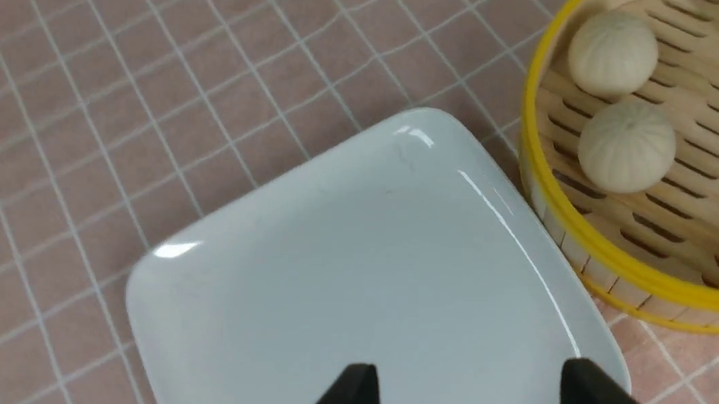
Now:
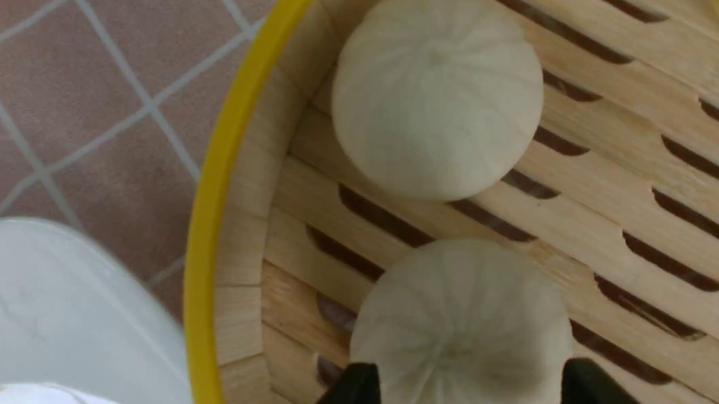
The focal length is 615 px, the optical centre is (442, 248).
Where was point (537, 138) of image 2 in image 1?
[654, 77]
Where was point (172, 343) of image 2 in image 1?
[479, 168]
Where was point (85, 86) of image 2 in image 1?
[425, 71]
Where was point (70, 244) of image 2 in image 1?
[434, 124]
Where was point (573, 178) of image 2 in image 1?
[670, 96]
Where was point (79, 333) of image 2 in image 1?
[425, 171]
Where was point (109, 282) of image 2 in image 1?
[450, 141]
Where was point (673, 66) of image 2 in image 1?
[712, 54]
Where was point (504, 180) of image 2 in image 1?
[637, 97]
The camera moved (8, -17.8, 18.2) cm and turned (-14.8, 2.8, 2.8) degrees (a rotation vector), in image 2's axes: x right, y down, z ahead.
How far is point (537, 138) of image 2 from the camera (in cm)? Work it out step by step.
Match in image 1: (654, 77)
Lens distortion: small
With the camera's turn undone = (654, 77) rotated by (14.8, -2.8, -2.8) degrees = (630, -118)
Disparity in y = -118 - 138 = -256 px
Pixels from centre = -118 - 248 = -366 px
Depth = (focal length * move down - pixels from centre * move ahead) / disparity = (615 * (-17.8) - (-366) * 18.2) / (-256) = (-10947 - (-6661.2)) / (-256) = -4285.8 / (-256) = 16.7 cm
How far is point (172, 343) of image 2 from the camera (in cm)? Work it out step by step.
Match in image 1: (479, 168)
Lens distortion: small
With the camera's turn undone = (479, 168) rotated by (14.8, -2.8, -2.8) degrees = (442, -4)
Disparity in y = -4 - 343 = -347 px
Pixels from centre = -4 - 248 = -252 px
Depth = (focal length * move down - pixels from centre * move ahead) / disparity = (615 * (-17.8) - (-252) * 18.2) / (-347) = (-10947 - (-4586.4)) / (-347) = -6360.6 / (-347) = 18.3 cm
